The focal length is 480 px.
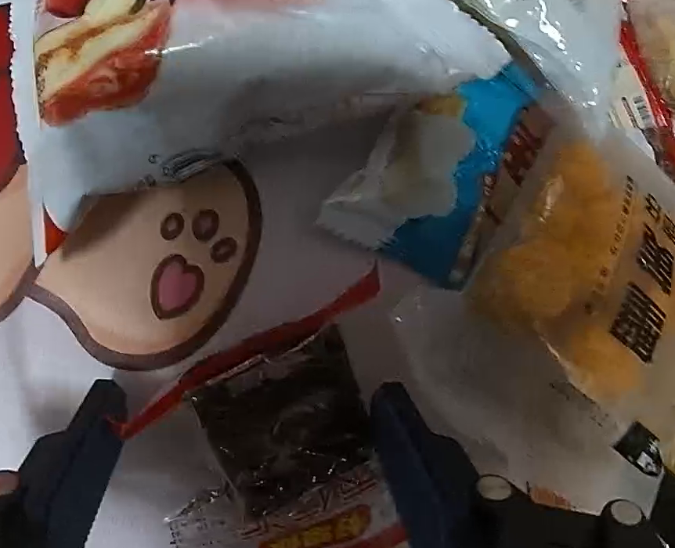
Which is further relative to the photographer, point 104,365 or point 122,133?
point 104,365

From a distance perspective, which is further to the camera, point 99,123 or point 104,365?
point 104,365

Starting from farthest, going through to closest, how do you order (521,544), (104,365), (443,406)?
1. (443,406)
2. (104,365)
3. (521,544)

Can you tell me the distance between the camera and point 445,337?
0.12m

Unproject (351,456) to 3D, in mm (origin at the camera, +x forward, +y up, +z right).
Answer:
(110, -43, 4)

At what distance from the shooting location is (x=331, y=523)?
0.11m

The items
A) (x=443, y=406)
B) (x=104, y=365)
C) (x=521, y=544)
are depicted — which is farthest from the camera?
(x=443, y=406)

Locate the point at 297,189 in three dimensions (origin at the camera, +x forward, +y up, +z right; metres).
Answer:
(0.112, 0.020, -0.009)

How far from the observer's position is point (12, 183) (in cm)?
9.3

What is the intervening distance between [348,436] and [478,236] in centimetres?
5.5

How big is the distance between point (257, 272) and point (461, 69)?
0.06 meters

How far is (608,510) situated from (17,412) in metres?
0.13

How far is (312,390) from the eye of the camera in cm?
10.9

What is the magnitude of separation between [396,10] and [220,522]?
112 mm

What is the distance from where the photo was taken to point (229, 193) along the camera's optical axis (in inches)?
4.23

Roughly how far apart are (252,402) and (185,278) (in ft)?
0.10

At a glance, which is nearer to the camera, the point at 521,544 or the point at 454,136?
the point at 521,544

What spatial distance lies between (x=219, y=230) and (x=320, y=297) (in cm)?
2.8

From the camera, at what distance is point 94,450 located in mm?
80

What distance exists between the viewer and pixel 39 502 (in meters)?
0.06

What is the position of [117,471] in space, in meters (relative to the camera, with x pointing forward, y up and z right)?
(0.094, -0.046, -0.048)

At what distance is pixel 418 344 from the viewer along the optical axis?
4.60 inches

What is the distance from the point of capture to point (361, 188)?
0.11 metres
